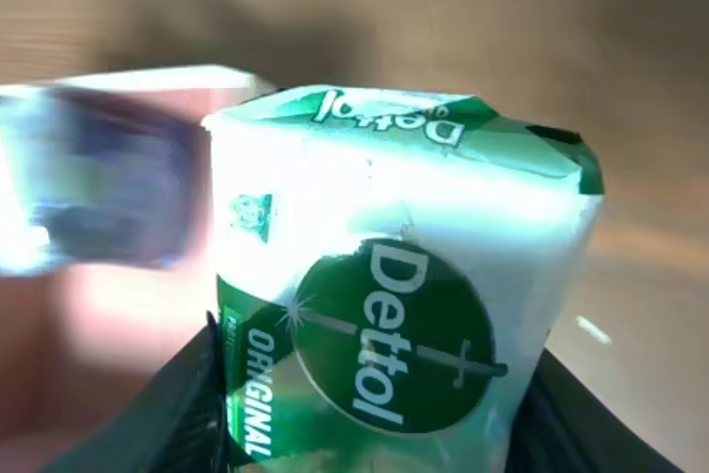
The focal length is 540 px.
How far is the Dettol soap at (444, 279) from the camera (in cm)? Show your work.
True span ≈ 4.5 cm
Endpoints: (220, 279), (572, 279)
Apparent span = 572 − 220 = 352 px
Depth = focal length × true span ÷ apparent span = 540 × 4.5 ÷ 352 = 6.9 cm
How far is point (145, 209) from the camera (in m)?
0.271
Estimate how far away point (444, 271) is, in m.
0.064
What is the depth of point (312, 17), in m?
0.306
